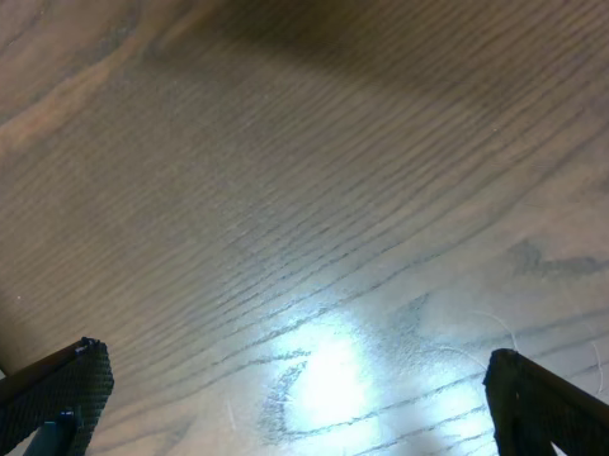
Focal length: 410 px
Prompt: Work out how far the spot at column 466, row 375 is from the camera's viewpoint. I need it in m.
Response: 0.229

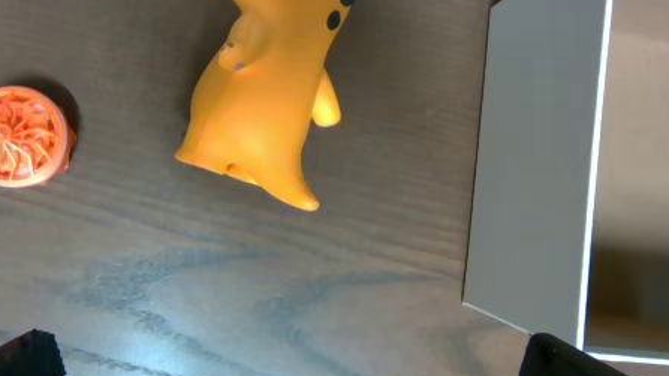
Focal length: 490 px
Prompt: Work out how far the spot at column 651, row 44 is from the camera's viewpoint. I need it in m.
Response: 0.339

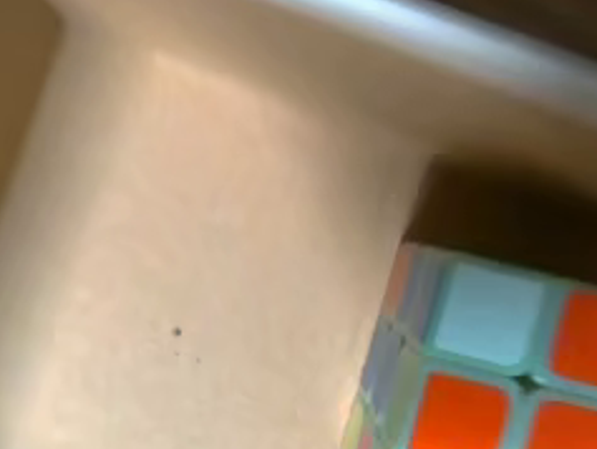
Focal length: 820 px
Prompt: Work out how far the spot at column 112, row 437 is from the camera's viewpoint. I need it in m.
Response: 0.196

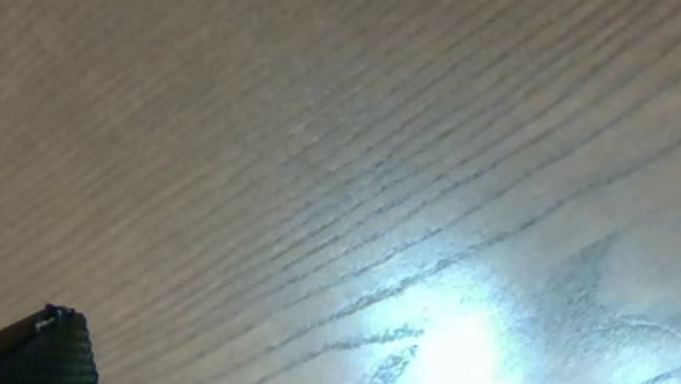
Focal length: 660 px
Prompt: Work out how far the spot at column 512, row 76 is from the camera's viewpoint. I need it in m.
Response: 0.205

